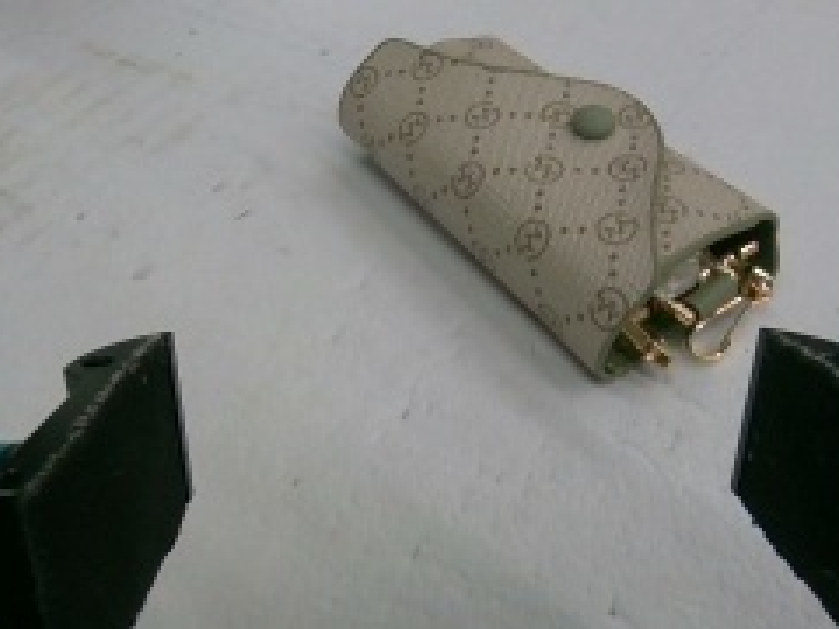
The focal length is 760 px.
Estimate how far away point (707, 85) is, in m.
0.246
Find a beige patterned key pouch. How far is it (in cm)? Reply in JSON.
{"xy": [630, 249], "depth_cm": 15.5}
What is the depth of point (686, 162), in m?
0.180
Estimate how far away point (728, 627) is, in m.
0.137
